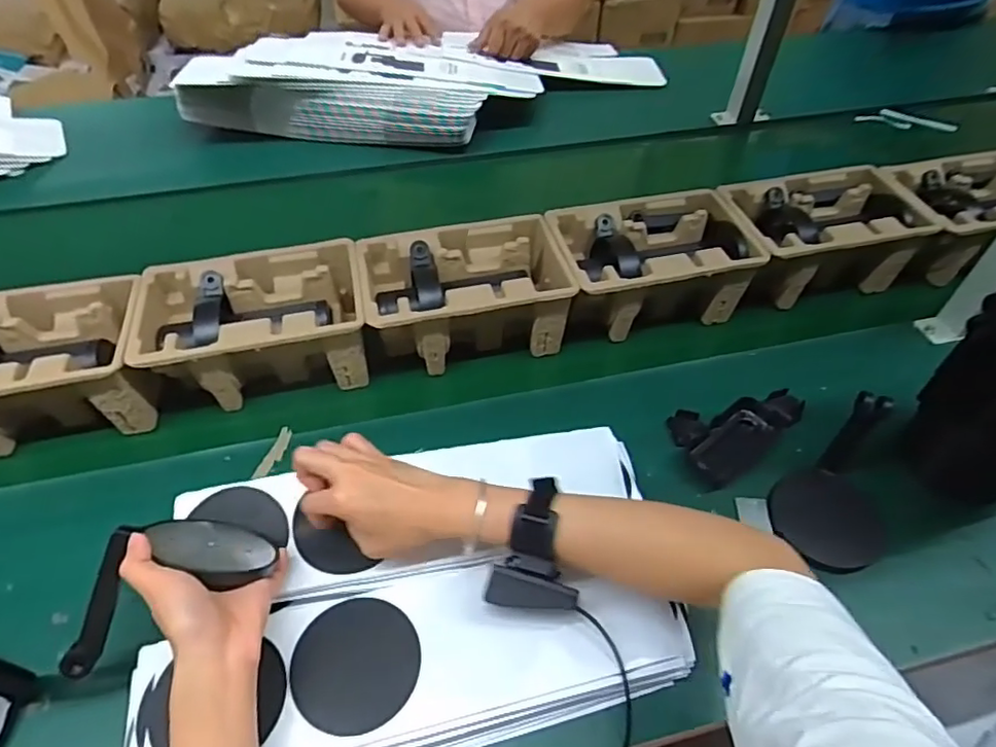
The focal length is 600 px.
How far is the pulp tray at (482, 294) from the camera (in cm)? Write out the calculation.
Opposite edges: (364, 315), (577, 283)
Actual span ≈ 24.8 cm
Apparent span = √((577 − 364)² + (315 − 283)²) = 215 px
Depth = focal length × actual span ÷ apparent span = 600 × 24.8 ÷ 215 = 69.2 cm
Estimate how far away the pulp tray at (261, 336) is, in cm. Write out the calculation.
Opposite edges: (124, 353), (363, 319)
Actual span ≈ 26.5 cm
Apparent span = √((363 − 124)² + (353 − 319)²) = 241 px
Depth = focal length × actual span ÷ apparent span = 600 × 26.5 ÷ 241 = 66.0 cm
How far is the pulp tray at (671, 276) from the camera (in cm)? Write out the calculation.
Opposite edges: (579, 291), (770, 255)
Actual span ≈ 23.5 cm
Apparent span = √((770 − 579)² + (291 − 255)²) = 194 px
Depth = focal length × actual span ÷ apparent span = 600 × 23.5 ÷ 194 = 72.7 cm
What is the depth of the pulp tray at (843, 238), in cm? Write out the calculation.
Opposite edges: (719, 187), (941, 228)
Actual span ≈ 28.6 cm
Apparent span = √((941 − 719)² + (228 − 187)²) = 226 px
Depth = focal length × actual span ÷ apparent span = 600 × 28.6 ÷ 226 = 75.9 cm
